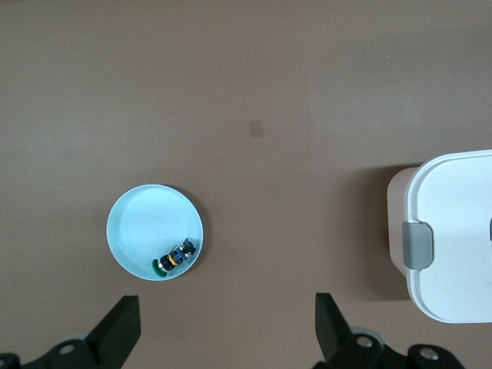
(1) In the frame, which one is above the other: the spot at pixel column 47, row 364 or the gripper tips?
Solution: the gripper tips
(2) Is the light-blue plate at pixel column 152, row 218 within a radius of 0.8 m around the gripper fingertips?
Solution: yes
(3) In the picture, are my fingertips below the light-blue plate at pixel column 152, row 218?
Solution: yes
